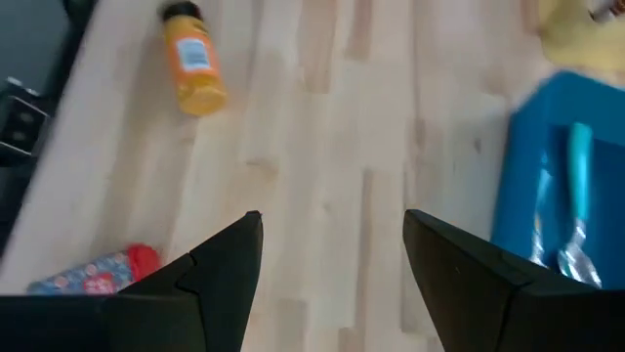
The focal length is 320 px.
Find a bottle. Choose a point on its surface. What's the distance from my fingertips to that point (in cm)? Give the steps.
Where the fingertips would meet: pixel (342, 228), depth ≈ 10.9 cm
Bottle: pixel (193, 64), depth ≈ 29.8 cm
Forward = object depth - fingertip depth = 29.8 - 10.9 = 18.9 cm
Right of the fingertips ≈ -12.0 cm
Down from the fingertips ≈ -12.2 cm
Distance = √(forward² + right² + down²) = √(18.9² + (-12.0)² + (-12.2)²) = 25.5 cm
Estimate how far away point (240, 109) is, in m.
0.339
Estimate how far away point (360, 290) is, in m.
0.300
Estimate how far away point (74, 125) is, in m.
0.318
